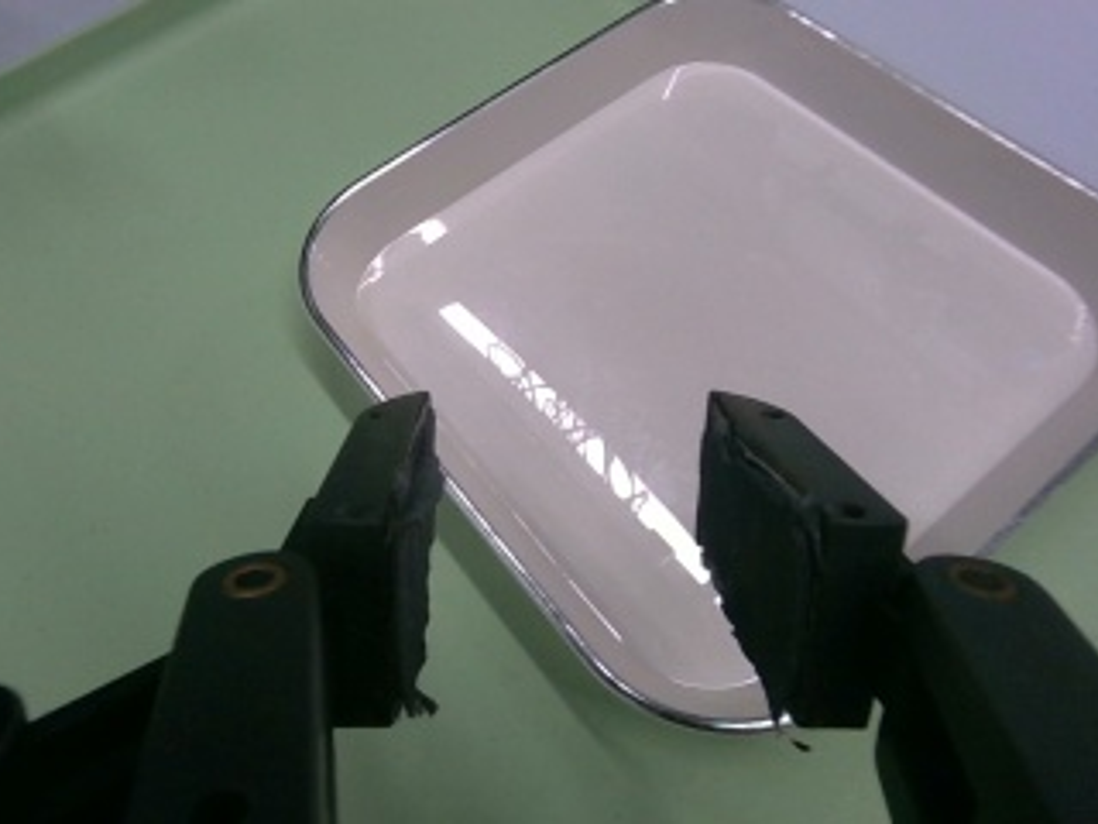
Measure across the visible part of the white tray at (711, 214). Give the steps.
Physical size ≈ 15.1 cm
Edges: (477, 520), (978, 124)
Apparent size = √((978 - 477)² + (520 - 124)²) = 639 px
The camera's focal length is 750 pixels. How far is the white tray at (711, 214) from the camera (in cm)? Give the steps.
Depth = focal length × physical size / apparent size = 750 × 15.1 / 639 = 17.7 cm
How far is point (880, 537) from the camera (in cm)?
7.0
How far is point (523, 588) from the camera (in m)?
0.155
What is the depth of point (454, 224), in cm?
19.9
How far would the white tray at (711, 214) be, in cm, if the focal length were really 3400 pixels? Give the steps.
Depth = focal length × physical size / apparent size = 3400 × 15.1 / 639 = 80.3 cm
